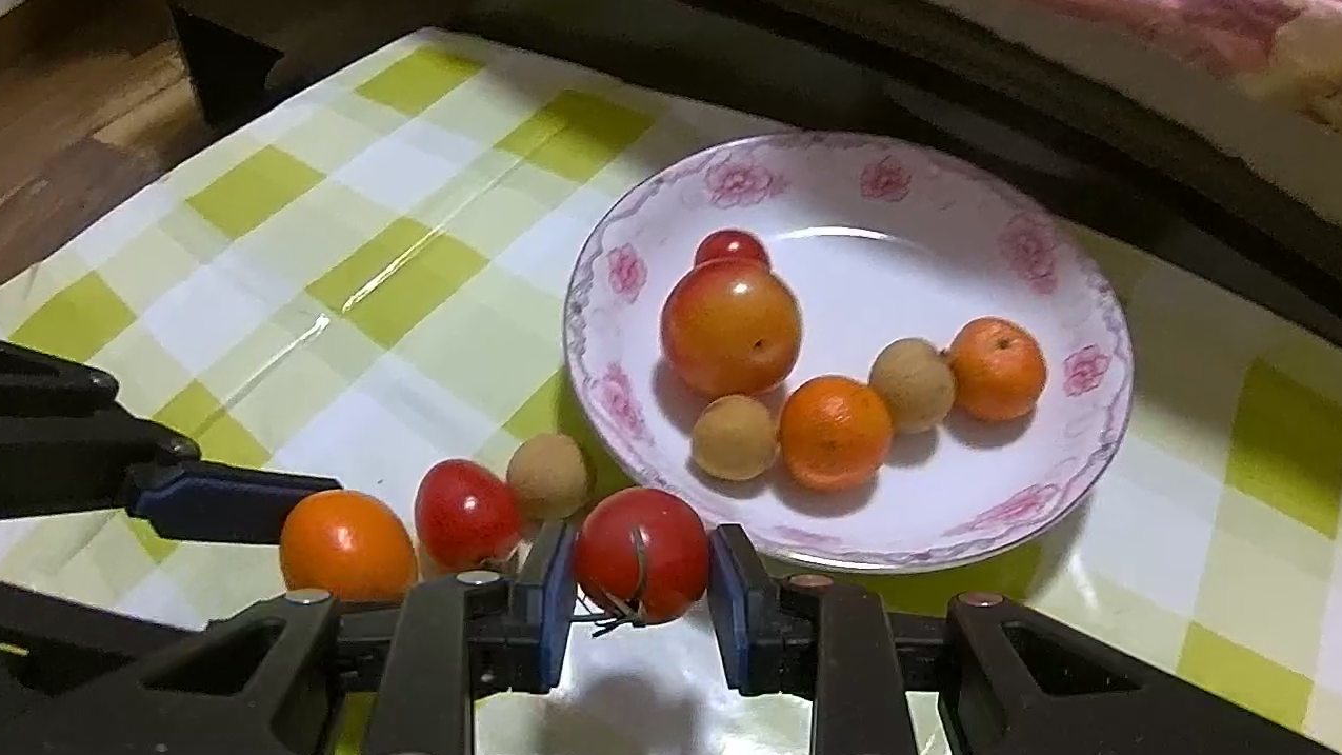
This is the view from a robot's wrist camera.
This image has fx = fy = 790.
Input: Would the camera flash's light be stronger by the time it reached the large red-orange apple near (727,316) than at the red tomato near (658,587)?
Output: no
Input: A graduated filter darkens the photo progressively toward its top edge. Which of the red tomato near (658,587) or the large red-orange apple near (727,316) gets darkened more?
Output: the large red-orange apple
